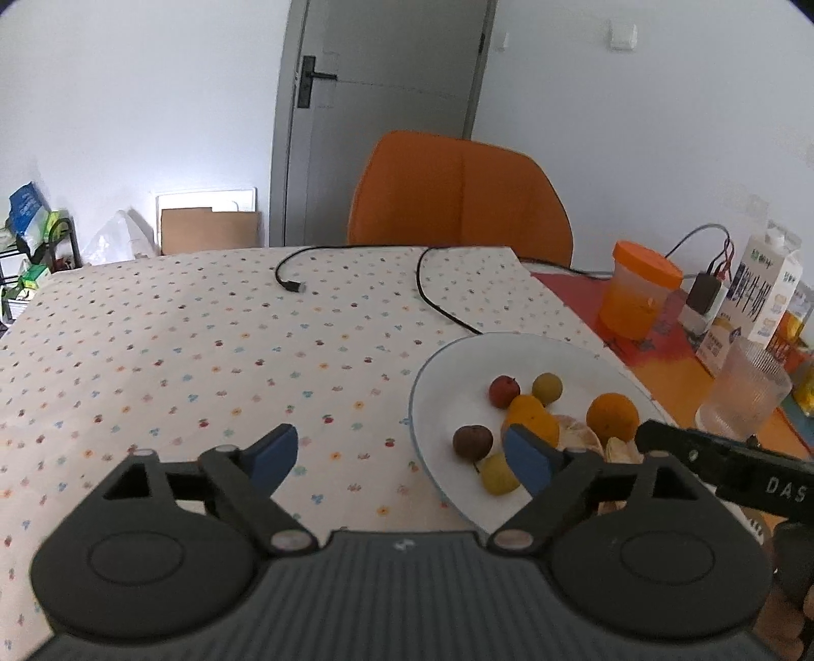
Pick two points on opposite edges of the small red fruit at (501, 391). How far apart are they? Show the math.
Real span ~ 2.5 cm
Edge pixels: (491, 403), (513, 379)
Apparent span = sqrt((513 - 491)**2 + (403 - 379)**2) = 33 px
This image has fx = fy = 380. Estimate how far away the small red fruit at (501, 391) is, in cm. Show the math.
Distance = focal length * real span / apparent span = 380 * 2.5 / 33 = 28.8 cm
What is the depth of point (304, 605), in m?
0.04
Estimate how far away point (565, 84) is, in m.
0.96
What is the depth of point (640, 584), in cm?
4.1
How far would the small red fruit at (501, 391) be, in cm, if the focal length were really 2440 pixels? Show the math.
Distance = focal length * real span / apparent span = 2440 * 2.5 / 33 = 184.8 cm
